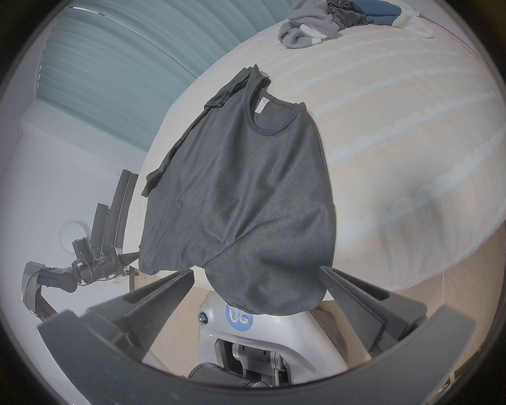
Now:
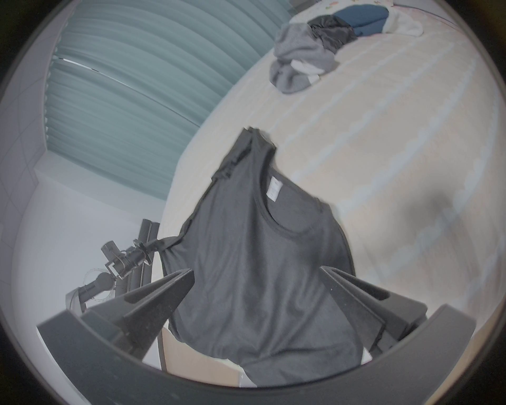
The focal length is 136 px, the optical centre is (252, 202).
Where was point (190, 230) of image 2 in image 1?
[174, 156]
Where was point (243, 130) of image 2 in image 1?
[244, 69]
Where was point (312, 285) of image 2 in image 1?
[284, 163]
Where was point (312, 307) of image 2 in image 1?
[283, 182]
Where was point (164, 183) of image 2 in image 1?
[150, 134]
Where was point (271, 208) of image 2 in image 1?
[256, 118]
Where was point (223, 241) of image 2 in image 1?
[206, 152]
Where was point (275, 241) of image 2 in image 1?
[255, 139]
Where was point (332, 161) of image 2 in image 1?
[313, 86]
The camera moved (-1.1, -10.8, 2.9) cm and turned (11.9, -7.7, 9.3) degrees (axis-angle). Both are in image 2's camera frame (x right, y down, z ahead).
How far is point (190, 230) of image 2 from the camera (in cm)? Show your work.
In image 1: (174, 156)
Lens distortion: too large to triangulate
Estimated depth ≈ 40.5 cm
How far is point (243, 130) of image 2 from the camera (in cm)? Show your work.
In image 1: (244, 69)
Lens distortion: too large to triangulate
Estimated depth ≈ 31.3 cm
